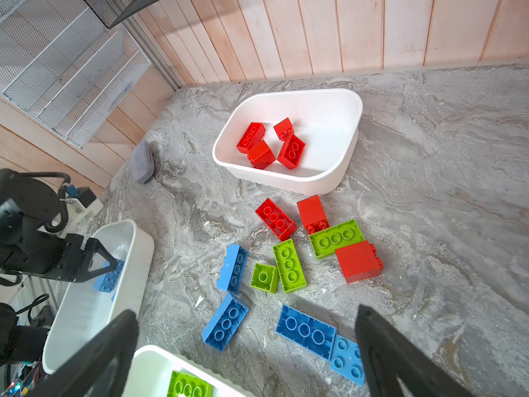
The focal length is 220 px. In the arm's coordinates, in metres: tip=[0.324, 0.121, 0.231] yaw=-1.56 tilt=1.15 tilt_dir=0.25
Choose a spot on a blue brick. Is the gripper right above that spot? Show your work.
Blue brick: at (299, 327)
Going straight down, the gripper lands at: (327, 346)
Error right in the image: about -0.027 m
Error up in the image: about 0.018 m
Image right, in the arm's axes = (cos(yaw), sin(yaw)) = (cos(-1.56), sin(-1.56)) = (0.011, -1.000)
Image up, in the arm's axes = (-sin(yaw), cos(yaw)) = (1.000, 0.011)
Move = error right * image right + error up * image up = -0.027 * (0.011, -1.000) + 0.018 * (1.000, 0.011) = (0.018, 0.027) m
Goal = tip + move = (0.324, 0.121) + (0.018, 0.027) = (0.342, 0.148) m
Distance to move = sqrt(0.018^2 + 0.027^2) = 0.032 m
Lined up (within 0.02 m)? 0.032 >= 0.02, so no
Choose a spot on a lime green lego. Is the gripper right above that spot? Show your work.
Lime green lego: at (290, 269)
Going straight down, the gripper lands at: (327, 346)
Error right in the image: about -0.033 m
Error up in the image: about 0.086 m
Image right, in the arm's axes = (cos(yaw), sin(yaw)) = (cos(-1.56), sin(-1.56)) = (0.011, -1.000)
Image up, in the arm's axes = (-sin(yaw), cos(yaw)) = (1.000, 0.011)
Move = error right * image right + error up * image up = -0.033 * (0.011, -1.000) + 0.086 * (1.000, 0.011) = (0.086, 0.034) m
Goal = tip + move = (0.324, 0.121) + (0.086, 0.034) = (0.410, 0.155) m
Distance to move = sqrt(0.086^2 + 0.034^2) = 0.092 m
Lined up (within 0.02 m)? 0.092 >= 0.02, so no
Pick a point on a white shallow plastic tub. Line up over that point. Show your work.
White shallow plastic tub: at (323, 113)
Going straight down, the gripper lands at: (327, 346)
Error right in the image: about 0.067 m
Error up in the image: about 0.321 m
Image right, in the arm's axes = (cos(yaw), sin(yaw)) = (cos(-1.56), sin(-1.56)) = (0.011, -1.000)
Image up, in the arm's axes = (-sin(yaw), cos(yaw)) = (1.000, 0.011)
Move = error right * image right + error up * image up = 0.067 * (0.011, -1.000) + 0.321 * (1.000, 0.011) = (0.322, -0.063) m
Goal = tip + move = (0.324, 0.121) + (0.322, -0.063) = (0.646, 0.058) m
Distance to move = sqrt(0.322^2 + (-0.063)^2) = 0.328 m
Lined up before the move (within 0.02 m)? 0.328 >= 0.02, so no
